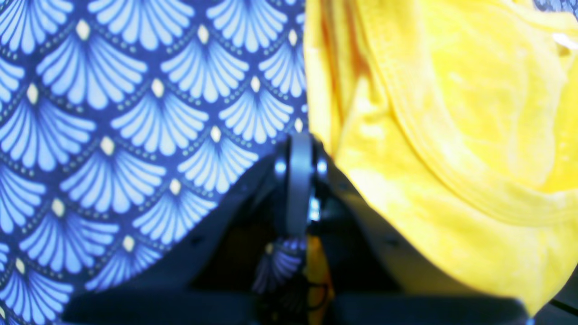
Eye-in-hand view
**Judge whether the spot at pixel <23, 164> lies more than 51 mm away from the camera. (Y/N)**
Y

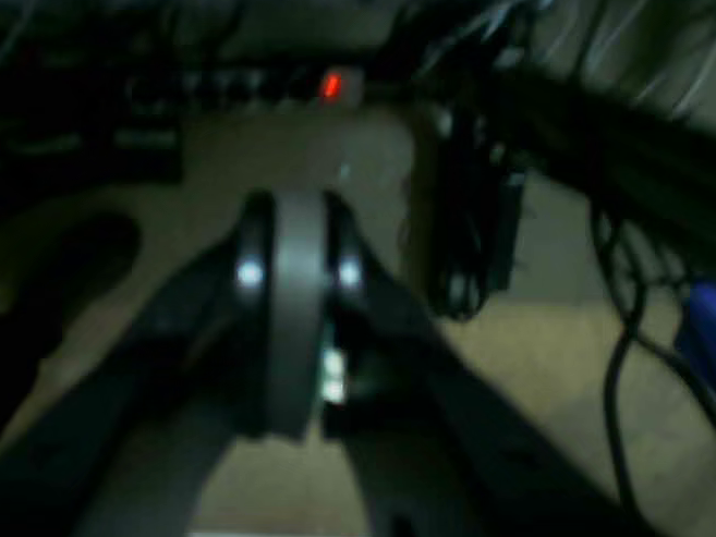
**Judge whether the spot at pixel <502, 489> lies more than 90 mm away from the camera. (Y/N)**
N

